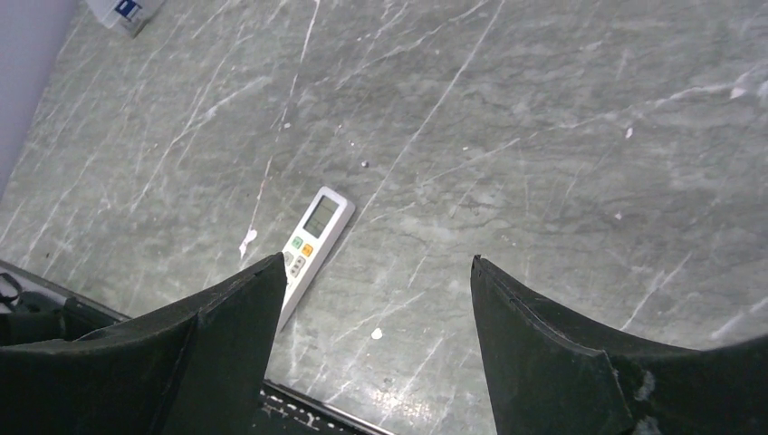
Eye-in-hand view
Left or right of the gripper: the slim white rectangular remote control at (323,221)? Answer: Left
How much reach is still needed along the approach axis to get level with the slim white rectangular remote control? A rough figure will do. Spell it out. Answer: One hundred fifty millimetres
